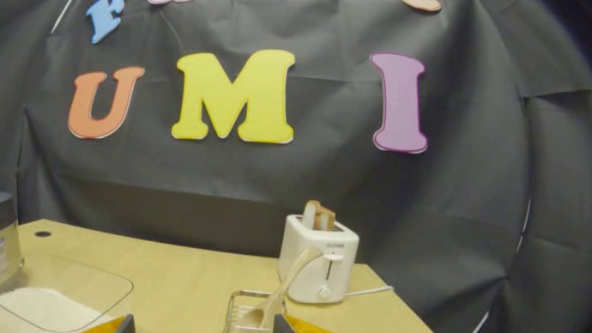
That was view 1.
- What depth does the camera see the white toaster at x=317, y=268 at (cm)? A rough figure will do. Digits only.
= 50
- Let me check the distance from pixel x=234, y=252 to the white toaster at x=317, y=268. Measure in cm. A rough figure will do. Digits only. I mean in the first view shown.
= 35
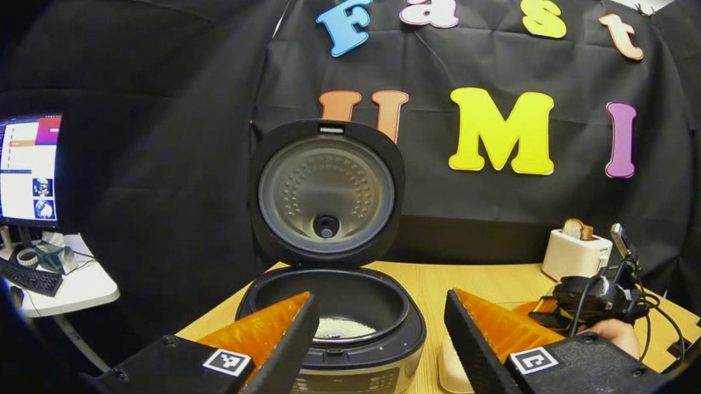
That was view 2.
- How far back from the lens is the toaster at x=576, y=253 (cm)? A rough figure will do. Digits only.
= 46
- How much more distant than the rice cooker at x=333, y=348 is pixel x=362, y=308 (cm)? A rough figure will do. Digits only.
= 15
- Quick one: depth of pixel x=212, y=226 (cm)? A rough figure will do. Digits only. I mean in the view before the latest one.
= 76
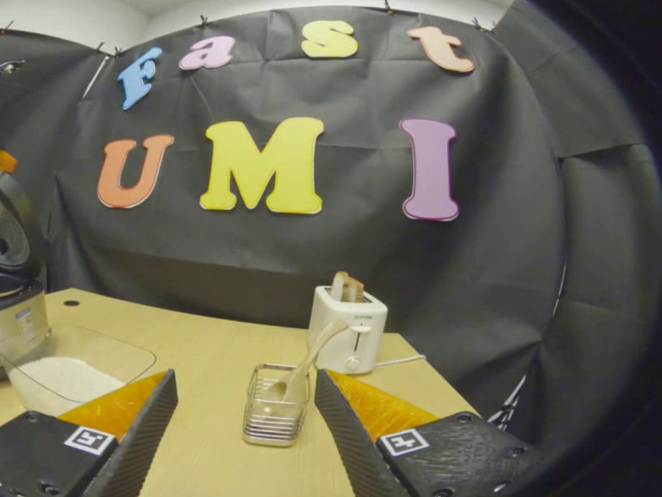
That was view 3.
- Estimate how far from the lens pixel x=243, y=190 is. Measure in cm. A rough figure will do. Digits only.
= 76
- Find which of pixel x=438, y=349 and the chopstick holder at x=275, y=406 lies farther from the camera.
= pixel x=438, y=349
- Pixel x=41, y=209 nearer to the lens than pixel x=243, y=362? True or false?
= False.
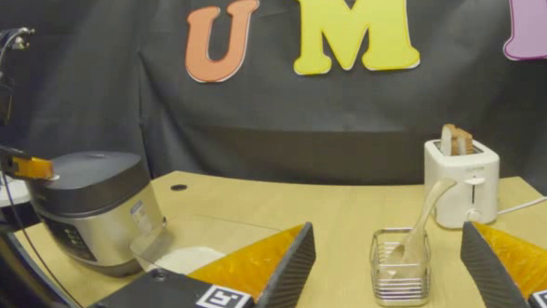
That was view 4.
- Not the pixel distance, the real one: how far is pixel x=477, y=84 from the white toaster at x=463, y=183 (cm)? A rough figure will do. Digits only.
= 31
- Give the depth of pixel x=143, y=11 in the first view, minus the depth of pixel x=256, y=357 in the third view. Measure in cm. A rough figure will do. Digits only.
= 31
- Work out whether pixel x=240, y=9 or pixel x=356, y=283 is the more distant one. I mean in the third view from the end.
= pixel x=240, y=9
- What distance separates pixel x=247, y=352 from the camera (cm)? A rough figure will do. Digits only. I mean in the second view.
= 8
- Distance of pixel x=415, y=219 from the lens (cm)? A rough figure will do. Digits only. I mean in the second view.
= 79
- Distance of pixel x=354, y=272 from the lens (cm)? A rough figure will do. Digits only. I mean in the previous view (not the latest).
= 75
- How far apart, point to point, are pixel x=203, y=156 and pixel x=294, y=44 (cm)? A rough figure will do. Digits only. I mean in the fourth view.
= 57
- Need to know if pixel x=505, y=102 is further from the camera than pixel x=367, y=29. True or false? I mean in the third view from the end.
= False.
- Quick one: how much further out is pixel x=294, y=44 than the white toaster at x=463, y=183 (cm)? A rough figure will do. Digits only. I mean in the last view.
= 37
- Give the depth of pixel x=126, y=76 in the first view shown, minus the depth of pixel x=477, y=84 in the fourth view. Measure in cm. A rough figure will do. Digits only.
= 24
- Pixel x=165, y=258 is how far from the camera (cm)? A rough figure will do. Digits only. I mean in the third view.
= 76
